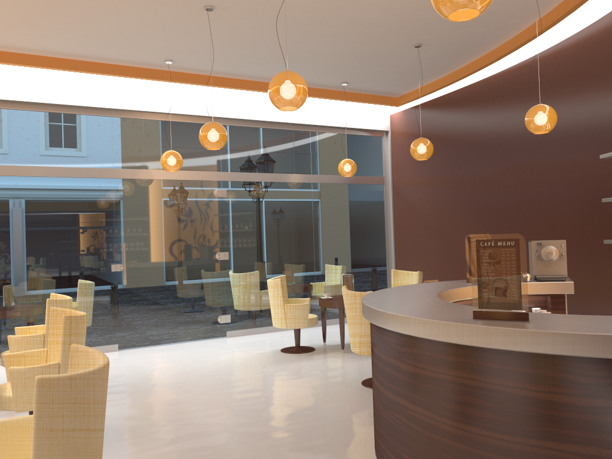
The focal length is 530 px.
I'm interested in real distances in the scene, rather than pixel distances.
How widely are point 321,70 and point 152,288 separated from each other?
13.4 ft

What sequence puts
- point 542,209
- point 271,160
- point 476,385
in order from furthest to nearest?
point 271,160
point 542,209
point 476,385

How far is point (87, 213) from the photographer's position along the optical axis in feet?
24.7

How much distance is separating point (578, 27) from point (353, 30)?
260 centimetres

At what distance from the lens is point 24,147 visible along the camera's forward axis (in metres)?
7.17

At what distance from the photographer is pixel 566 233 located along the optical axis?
6389mm

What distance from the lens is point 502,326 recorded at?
2.37 meters

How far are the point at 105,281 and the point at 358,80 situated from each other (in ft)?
16.1

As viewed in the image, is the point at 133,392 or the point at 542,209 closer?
the point at 133,392

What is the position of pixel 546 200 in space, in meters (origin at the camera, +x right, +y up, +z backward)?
(3.05, 0.37, -6.72)

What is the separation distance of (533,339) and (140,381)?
4.76m

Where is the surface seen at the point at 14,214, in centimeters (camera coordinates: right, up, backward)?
(-390, 20, -709)

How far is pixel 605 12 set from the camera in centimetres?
576

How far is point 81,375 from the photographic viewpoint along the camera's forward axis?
2219 millimetres

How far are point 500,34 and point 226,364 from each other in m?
5.35

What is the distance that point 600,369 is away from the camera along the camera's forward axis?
2.18 metres

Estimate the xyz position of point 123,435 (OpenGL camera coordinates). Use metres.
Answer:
(-1.46, -1.65, -4.25)

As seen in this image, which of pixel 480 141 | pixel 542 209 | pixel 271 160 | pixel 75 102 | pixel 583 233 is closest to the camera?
pixel 583 233

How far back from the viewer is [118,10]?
220 inches

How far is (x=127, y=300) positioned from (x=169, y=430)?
12.3 ft

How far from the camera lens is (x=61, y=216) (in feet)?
24.2

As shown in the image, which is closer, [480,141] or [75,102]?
[75,102]

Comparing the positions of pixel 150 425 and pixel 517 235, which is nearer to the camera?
pixel 517 235
